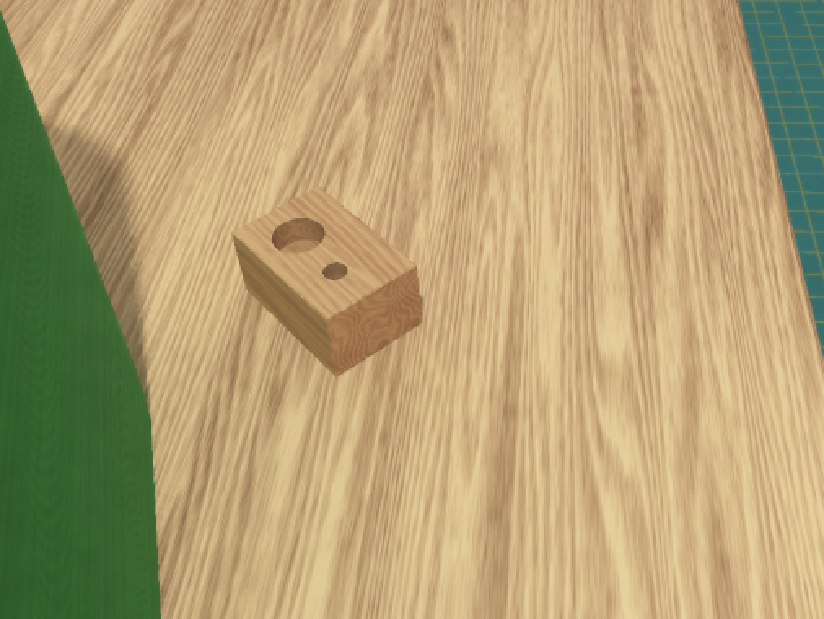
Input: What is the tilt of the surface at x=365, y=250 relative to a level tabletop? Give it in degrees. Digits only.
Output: 0
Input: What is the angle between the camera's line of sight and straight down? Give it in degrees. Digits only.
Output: 44
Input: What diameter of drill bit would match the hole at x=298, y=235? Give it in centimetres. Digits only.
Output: 2
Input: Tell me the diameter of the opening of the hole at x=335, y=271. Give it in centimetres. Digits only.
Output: 1
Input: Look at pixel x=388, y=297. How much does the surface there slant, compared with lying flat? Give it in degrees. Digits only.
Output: 90
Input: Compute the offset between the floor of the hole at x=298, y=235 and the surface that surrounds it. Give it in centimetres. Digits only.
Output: 1
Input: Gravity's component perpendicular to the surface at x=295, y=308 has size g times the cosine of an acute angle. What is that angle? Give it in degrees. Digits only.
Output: 90
